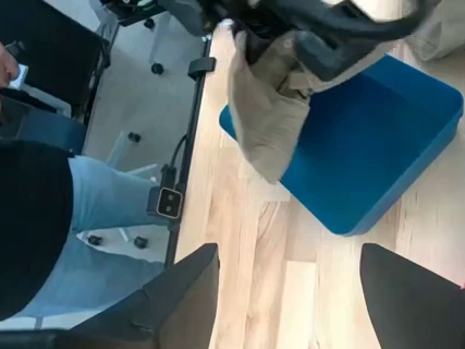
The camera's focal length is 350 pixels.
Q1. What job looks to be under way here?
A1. A robot arm is handling a beige cloth over a blue container.

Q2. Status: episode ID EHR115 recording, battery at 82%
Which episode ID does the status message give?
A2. EHR115

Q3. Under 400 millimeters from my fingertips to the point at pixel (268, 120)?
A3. yes

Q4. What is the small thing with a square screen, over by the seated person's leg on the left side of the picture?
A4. A smartwatch

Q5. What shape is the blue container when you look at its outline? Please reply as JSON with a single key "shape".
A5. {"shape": "rectangular with rounded corners"}

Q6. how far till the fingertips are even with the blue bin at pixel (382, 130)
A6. approximately 345 millimeters

